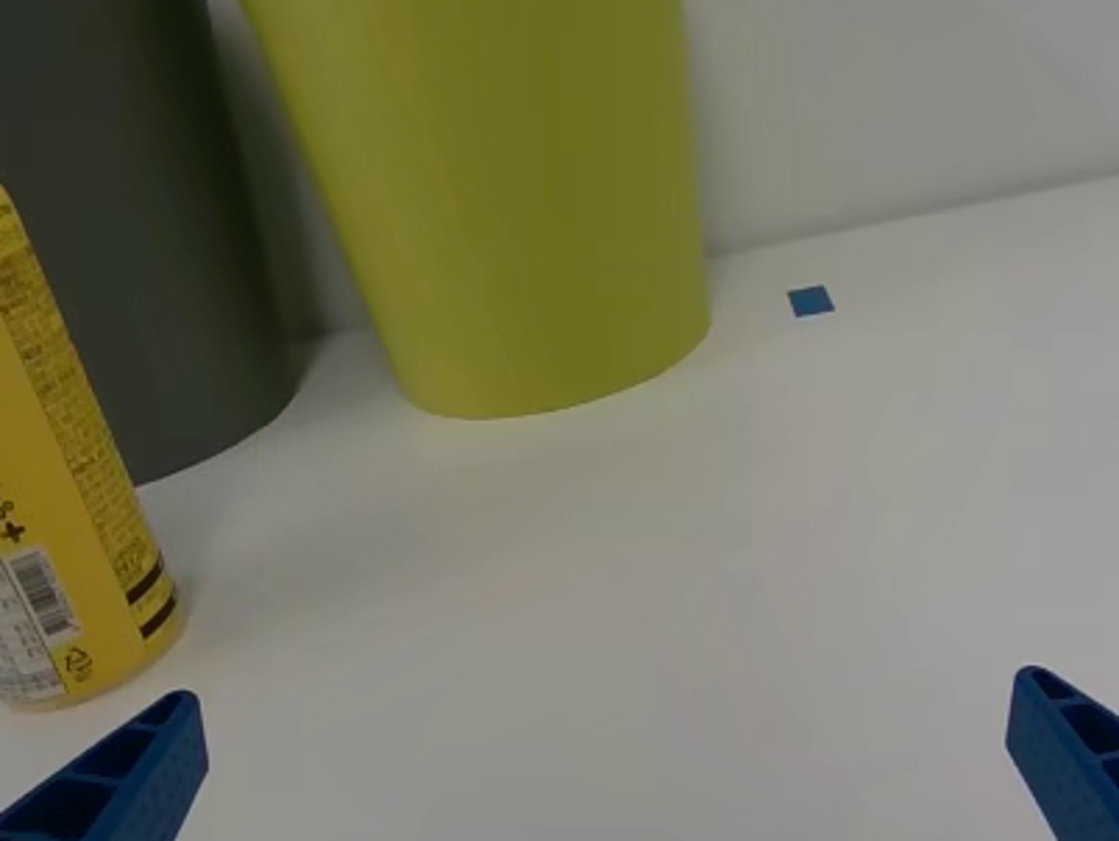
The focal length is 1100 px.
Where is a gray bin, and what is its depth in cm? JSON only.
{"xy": [112, 187], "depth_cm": 45.2}
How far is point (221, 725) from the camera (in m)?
0.318
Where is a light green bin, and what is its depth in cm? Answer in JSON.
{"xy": [488, 101], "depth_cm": 41.6}
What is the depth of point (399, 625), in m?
0.348
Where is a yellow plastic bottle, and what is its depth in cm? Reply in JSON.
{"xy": [32, 477], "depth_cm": 31.8}
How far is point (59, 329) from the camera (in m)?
0.330
